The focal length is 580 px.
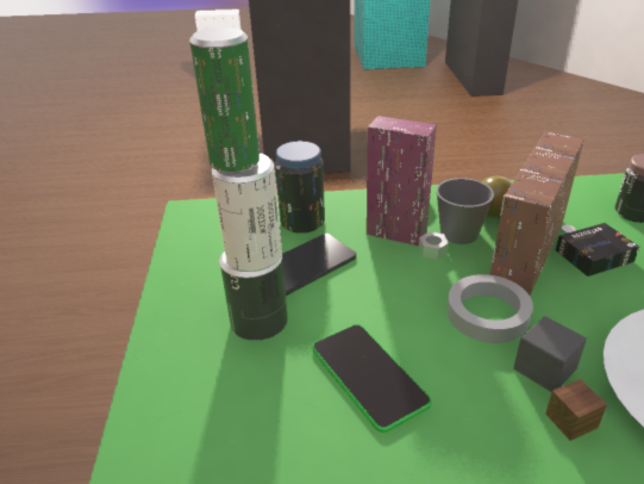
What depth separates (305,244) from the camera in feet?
2.88

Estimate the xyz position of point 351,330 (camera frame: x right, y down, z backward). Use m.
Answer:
(0.038, 0.111, -0.723)

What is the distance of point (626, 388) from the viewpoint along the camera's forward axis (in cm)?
62.2

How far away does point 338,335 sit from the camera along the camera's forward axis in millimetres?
717

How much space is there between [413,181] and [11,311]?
58.88 inches

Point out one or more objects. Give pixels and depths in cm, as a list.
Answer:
- block (549, 353): 62.0 cm
- jar (300, 186): 86.4 cm
- cup (462, 217): 84.3 cm

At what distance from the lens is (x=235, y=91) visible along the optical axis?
1.794 feet

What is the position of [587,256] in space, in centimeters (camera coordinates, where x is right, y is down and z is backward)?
(37.4, 2.1, -79.7)

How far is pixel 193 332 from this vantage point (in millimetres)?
743

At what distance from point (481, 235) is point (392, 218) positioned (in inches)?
5.86

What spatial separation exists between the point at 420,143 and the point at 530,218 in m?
0.18

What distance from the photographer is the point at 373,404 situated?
2.058ft

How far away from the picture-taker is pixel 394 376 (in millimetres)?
659

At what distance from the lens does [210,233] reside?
3.045 ft

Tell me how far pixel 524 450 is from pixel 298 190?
0.47 metres
